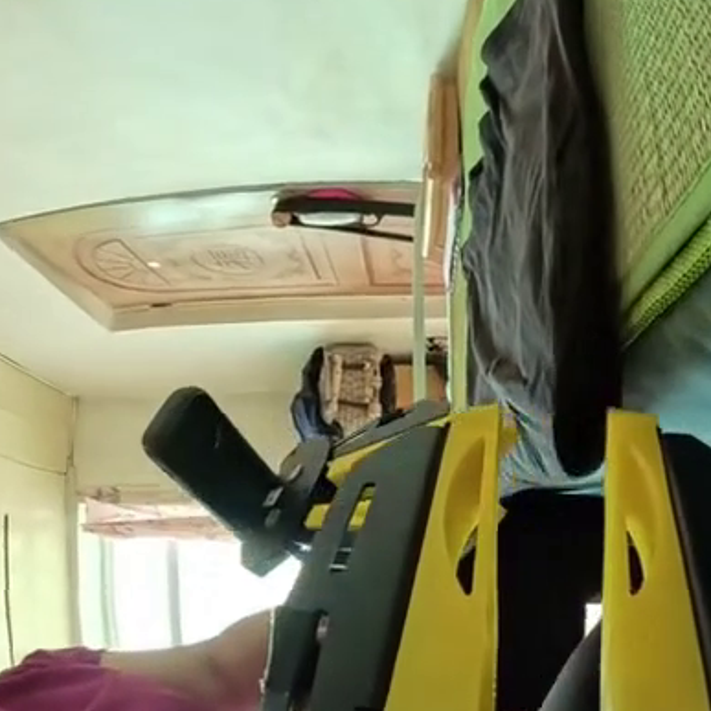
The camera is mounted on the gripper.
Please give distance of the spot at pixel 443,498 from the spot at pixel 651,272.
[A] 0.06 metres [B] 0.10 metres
B
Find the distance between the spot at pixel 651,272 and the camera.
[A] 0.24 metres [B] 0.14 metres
B
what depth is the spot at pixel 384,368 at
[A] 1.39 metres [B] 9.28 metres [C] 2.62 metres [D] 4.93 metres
C
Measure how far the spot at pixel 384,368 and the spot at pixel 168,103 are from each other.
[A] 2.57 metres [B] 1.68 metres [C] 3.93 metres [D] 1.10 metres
B
